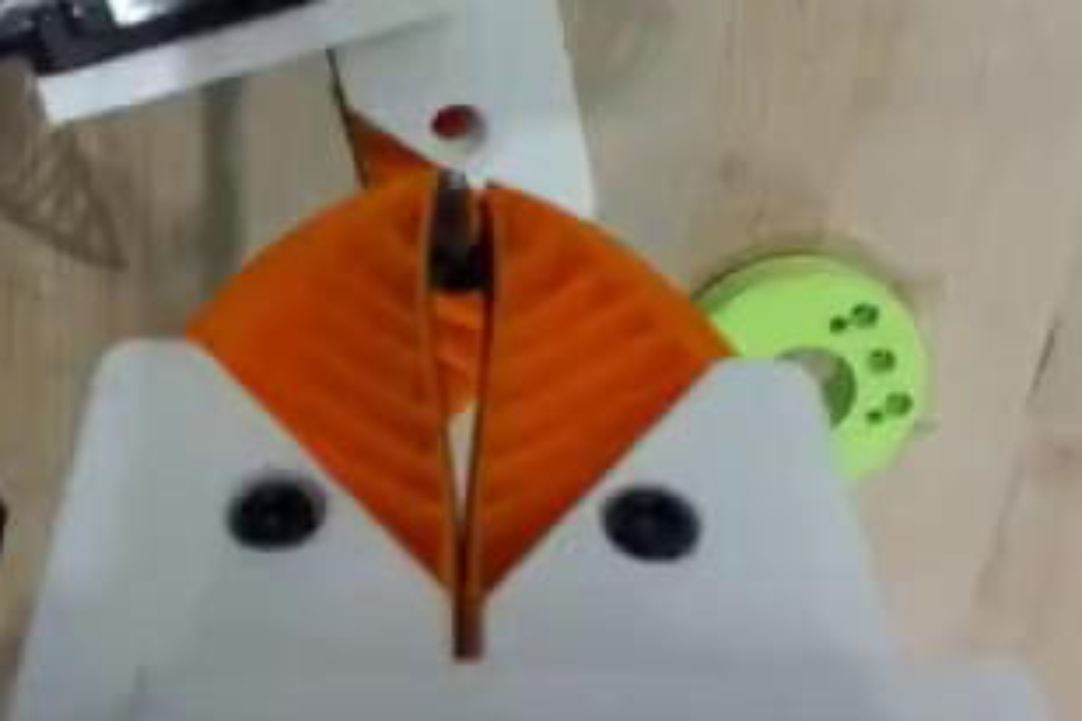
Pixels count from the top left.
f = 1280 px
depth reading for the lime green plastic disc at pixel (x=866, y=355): 430 mm.
